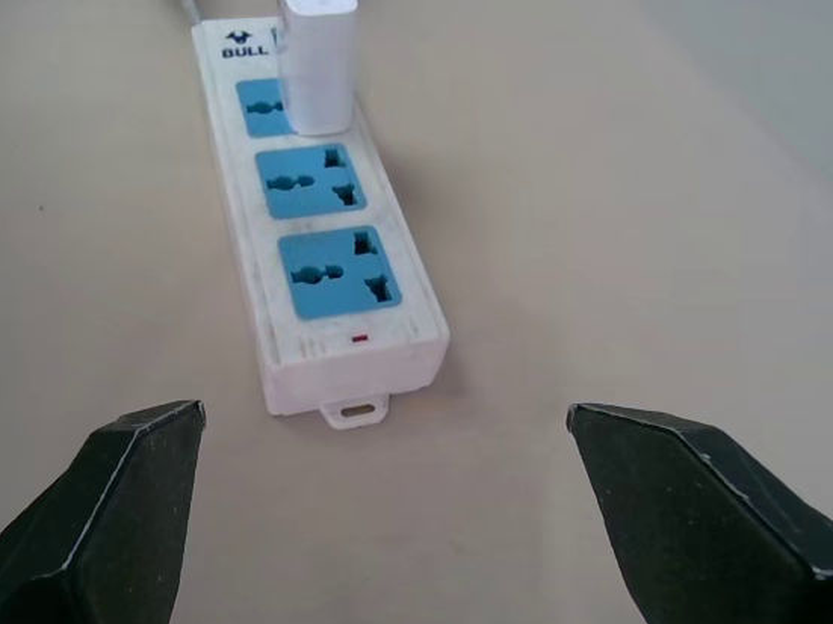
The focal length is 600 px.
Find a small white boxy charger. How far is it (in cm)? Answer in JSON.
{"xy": [316, 33], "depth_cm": 18.8}
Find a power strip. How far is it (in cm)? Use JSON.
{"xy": [351, 328], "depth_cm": 17.3}
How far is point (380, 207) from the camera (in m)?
0.201
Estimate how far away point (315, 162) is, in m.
0.210
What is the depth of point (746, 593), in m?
0.063
